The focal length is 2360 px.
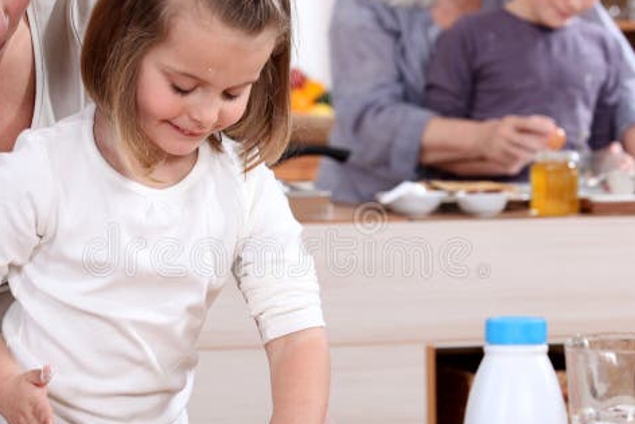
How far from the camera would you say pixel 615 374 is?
5.00ft

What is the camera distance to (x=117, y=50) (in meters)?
2.26

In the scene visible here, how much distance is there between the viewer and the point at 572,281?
4382 mm

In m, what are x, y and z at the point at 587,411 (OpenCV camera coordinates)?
(0.18, 0.13, 1.55)

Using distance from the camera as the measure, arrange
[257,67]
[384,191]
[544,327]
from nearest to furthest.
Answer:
[544,327] → [257,67] → [384,191]

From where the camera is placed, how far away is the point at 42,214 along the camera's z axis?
223 cm

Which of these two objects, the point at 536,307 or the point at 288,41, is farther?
the point at 536,307

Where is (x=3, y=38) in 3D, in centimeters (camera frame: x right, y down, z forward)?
(-31, -17, 236)

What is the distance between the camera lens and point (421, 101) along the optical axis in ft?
18.1

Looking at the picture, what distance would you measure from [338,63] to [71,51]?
2917 mm

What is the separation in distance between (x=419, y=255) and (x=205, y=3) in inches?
83.9

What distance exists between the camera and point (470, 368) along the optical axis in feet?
14.6

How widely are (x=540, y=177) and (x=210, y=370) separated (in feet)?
2.37

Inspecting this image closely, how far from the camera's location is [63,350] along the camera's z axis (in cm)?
228

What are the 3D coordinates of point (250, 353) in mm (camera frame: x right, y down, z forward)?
(-119, 253, 4229)

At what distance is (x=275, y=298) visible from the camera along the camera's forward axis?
2.33 m

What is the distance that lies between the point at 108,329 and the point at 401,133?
301cm

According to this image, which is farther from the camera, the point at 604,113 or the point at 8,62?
the point at 604,113

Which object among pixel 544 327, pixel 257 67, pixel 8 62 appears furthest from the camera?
pixel 8 62

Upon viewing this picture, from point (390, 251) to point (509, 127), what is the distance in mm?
752

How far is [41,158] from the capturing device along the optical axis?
7.42 feet

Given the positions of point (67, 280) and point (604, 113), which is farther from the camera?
point (604, 113)

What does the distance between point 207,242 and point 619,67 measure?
343 cm
